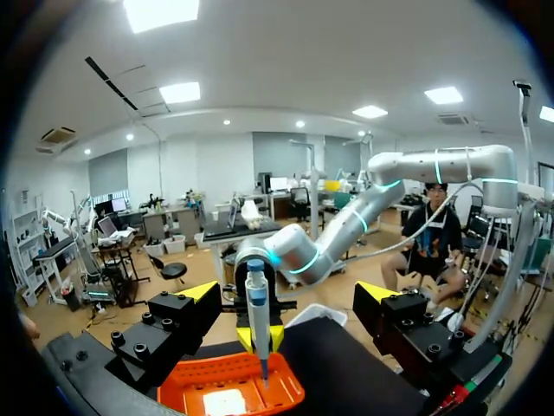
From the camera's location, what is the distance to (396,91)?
83.33 inches

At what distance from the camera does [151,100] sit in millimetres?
1854

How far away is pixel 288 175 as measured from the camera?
17.841ft

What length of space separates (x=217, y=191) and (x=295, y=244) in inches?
179.82

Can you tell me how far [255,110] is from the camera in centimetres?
311.9

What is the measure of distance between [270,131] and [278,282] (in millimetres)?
4307

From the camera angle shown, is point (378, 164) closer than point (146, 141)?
Yes

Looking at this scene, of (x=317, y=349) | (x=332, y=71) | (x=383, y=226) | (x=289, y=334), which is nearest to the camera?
(x=317, y=349)

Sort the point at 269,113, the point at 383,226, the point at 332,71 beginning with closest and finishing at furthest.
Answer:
the point at 332,71 < the point at 269,113 < the point at 383,226

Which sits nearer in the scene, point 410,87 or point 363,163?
point 410,87

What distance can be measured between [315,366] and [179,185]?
479.2 centimetres

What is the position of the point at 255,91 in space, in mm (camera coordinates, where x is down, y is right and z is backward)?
(-2044, -488, -2476)

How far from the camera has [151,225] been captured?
2.854m

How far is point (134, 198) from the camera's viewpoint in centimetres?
372.6

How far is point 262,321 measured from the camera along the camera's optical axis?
185mm

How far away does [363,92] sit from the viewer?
95.57 inches

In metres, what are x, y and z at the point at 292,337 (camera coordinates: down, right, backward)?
(0.359, 0.019, -0.461)

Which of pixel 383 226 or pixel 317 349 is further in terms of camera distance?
pixel 383 226

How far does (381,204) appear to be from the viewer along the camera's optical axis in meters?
0.517

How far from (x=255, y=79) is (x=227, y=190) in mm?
3123

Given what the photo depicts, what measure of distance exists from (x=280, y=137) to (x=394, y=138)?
397.9 centimetres

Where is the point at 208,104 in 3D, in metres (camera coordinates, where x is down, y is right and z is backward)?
(-2.023, -1.399, -2.658)

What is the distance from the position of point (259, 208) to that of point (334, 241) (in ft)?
14.194
